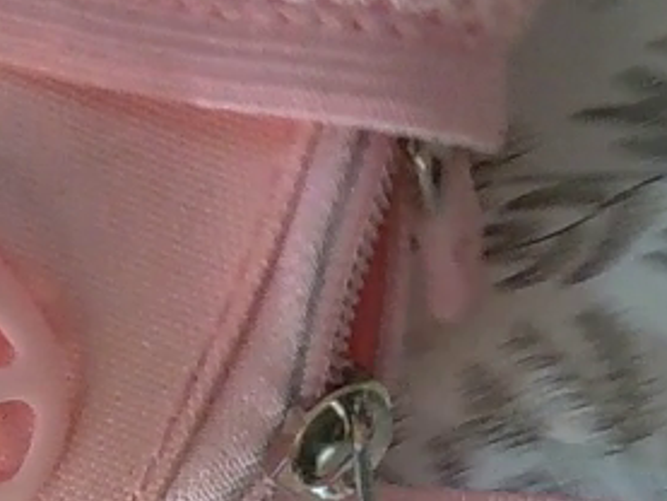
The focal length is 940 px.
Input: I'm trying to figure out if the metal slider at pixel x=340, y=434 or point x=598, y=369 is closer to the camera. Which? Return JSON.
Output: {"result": "metal slider at pixel x=340, y=434"}
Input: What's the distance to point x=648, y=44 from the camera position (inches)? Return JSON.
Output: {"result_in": 5.1}
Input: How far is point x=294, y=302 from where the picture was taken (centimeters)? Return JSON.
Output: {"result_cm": 9.6}
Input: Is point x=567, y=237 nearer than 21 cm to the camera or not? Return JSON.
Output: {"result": true}
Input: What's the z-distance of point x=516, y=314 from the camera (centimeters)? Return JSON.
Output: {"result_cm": 13.4}
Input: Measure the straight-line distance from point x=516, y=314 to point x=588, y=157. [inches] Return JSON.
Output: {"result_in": 0.9}
